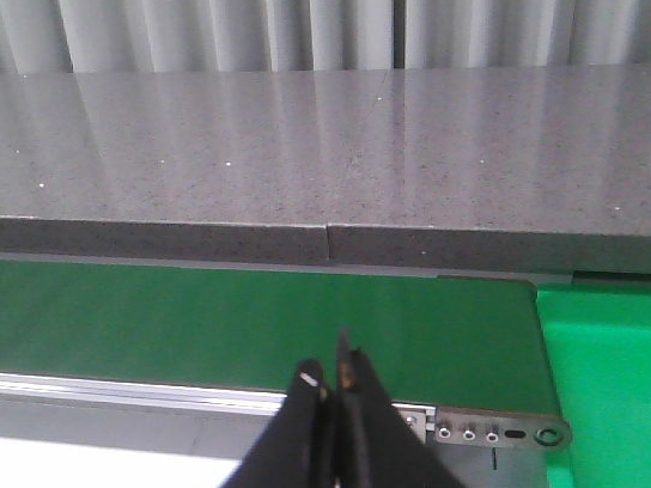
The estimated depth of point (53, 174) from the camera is 70.1 cm.
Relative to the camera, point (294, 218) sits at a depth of 56.5 cm.
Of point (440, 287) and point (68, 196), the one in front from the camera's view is point (440, 287).
